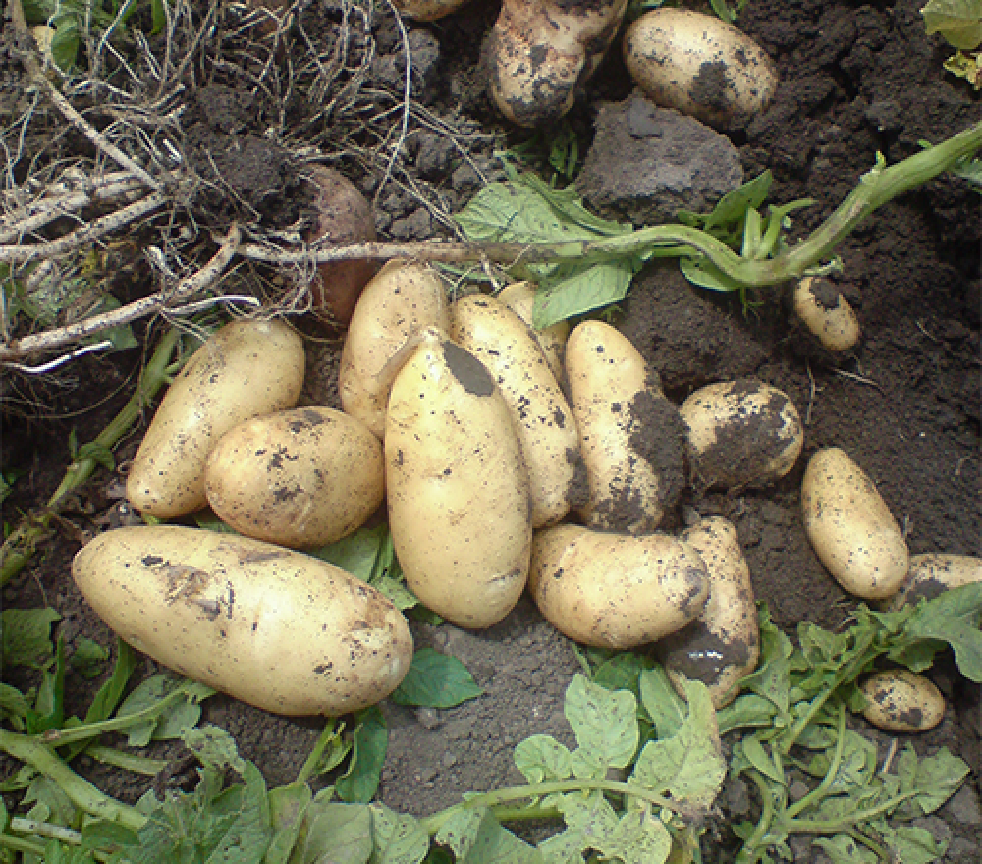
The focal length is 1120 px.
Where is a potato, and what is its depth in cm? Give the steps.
Position in the image: (246, 617)
Edges: (73, 562), (407, 668)
Span in pixels = sqrt((407 - 73)^2 + (668 - 562)^2) = 350 px
True span: about 12.5 cm
Distance = focal length * true span / span in pixels = 1120 * 12.5 / 350 = 40.0 cm
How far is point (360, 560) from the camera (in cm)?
45.3
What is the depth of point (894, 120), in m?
0.462
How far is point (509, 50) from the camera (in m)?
0.467
